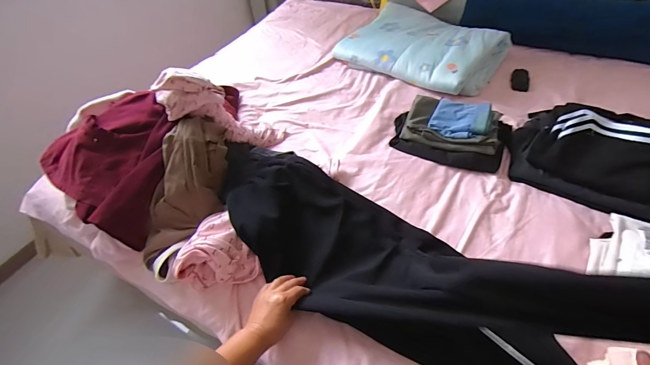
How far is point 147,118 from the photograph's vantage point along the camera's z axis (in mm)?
751

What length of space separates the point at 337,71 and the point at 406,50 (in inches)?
10.11

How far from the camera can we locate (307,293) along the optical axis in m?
0.56

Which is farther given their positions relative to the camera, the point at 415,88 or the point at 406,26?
the point at 406,26

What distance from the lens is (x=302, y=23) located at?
1454 millimetres

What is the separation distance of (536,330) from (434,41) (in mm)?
899

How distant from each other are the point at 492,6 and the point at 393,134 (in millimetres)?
736

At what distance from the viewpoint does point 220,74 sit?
44.59 inches

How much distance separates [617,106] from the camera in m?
0.89

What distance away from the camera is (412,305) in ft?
1.83

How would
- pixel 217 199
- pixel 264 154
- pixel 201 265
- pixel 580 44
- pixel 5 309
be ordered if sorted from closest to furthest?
pixel 201 265 → pixel 217 199 → pixel 264 154 → pixel 5 309 → pixel 580 44

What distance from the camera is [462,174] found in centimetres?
77.9

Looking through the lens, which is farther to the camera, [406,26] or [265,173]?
[406,26]

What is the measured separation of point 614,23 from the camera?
1.02 metres

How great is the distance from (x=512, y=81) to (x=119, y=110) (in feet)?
3.81

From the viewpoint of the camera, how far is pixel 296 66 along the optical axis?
47.97 inches

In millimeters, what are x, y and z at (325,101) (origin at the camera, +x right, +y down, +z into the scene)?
(1, -263, 1006)

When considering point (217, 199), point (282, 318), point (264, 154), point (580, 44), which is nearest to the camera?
point (282, 318)

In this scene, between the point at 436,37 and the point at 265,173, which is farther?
the point at 436,37

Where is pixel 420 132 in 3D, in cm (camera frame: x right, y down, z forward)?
(25.7, -13.5, 82.9)

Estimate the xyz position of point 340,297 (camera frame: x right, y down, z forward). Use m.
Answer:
(0.029, 0.209, 0.561)

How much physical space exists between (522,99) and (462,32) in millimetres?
310

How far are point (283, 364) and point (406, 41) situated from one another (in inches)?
40.31
